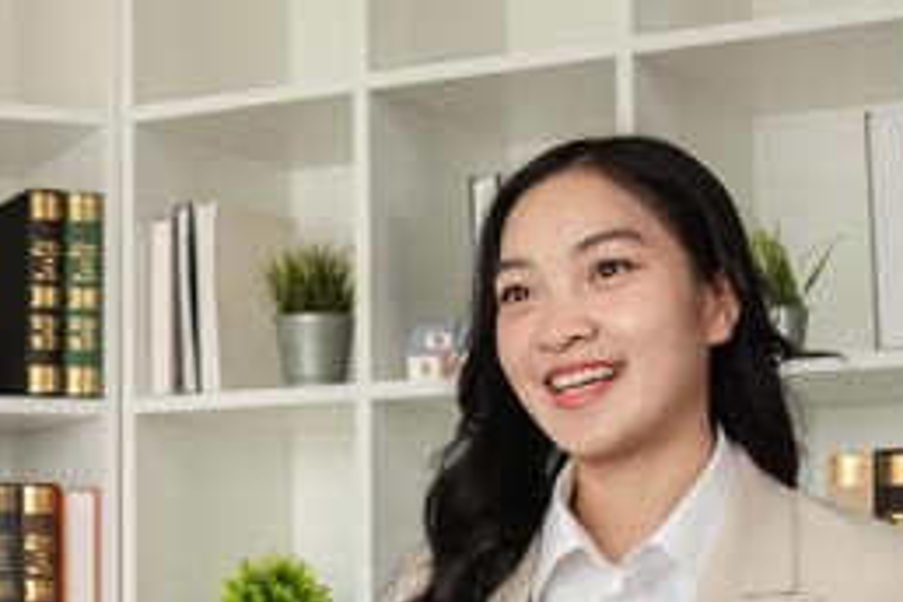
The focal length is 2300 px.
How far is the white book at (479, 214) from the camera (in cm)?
340.6
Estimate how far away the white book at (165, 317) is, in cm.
364.3
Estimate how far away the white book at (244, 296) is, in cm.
360.9
